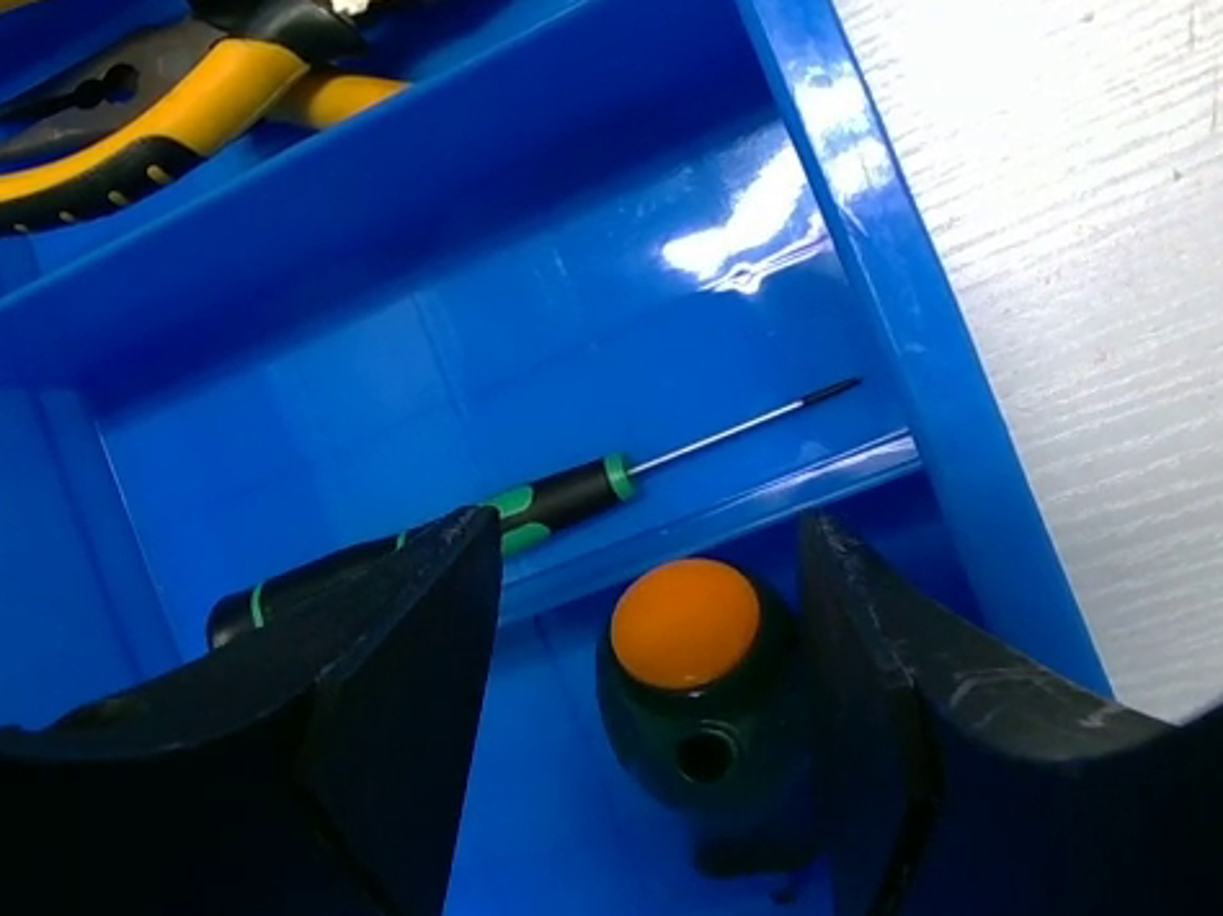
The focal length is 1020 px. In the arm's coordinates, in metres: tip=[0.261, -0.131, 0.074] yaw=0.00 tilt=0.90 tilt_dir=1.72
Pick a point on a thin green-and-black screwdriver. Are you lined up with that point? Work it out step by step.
Thin green-and-black screwdriver: pixel (566, 496)
Going straight down, the gripper lands at: (709, 503)
Offset right in the picture ≈ -0.027 m
Offset up in the picture ≈ 0.001 m
Picture right, in the arm's axes = (cos(yaw), sin(yaw)) = (cos(0.00), sin(0.00)) = (1.000, 0.000)
Picture up, in the arm's axes = (-sin(yaw), cos(yaw)) = (0.000, 1.000)
Move = offset right × picture right + offset up × picture up = -0.027 × (1.000, 0.000) + 0.001 × (0.000, 1.000) = (-0.027, 0.001) m
New position = tip + move = (0.261, -0.131) + (-0.027, 0.001) = (0.234, -0.130) m
Length of the move = √((-0.027)² + 0.001²) = 0.027 m
Lined up (within 0.02 m)? 0.027 ≥ 0.02, so no
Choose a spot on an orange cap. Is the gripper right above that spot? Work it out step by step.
Orange cap: pixel (690, 682)
Going straight down, the gripper lands at: (709, 503)
Offset right in the picture ≈ 0.007 m
Offset up in the picture ≈ -0.022 m
Picture right, in the arm's axes = (cos(yaw), sin(yaw)) = (cos(0.00), sin(0.00)) = (1.000, 0.000)
Picture up, in the arm's axes = (-sin(yaw), cos(yaw)) = (0.000, 1.000)
Move = offset right × picture right + offset up × picture up = 0.007 × (1.000, 0.000) + (-0.022) × (0.000, 1.000) = (0.007, -0.022) m
New position = tip + move = (0.261, -0.131) + (0.007, -0.022) = (0.268, -0.153) m
Length of the move = √(0.007² + (-0.022)²) = 0.023 m
Lined up (within 0.02 m)? 0.023 ≥ 0.02, so no
